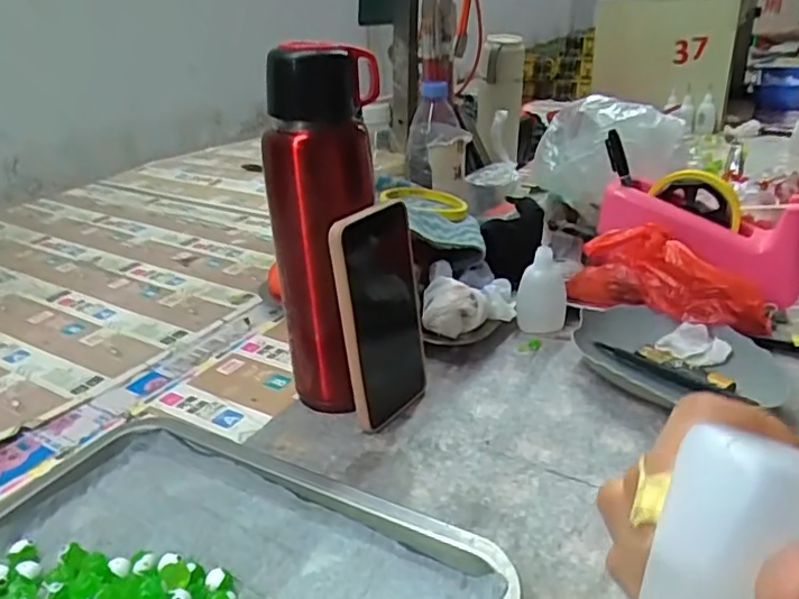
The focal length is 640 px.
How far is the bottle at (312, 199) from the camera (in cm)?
47.8
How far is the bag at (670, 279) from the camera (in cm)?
57.6
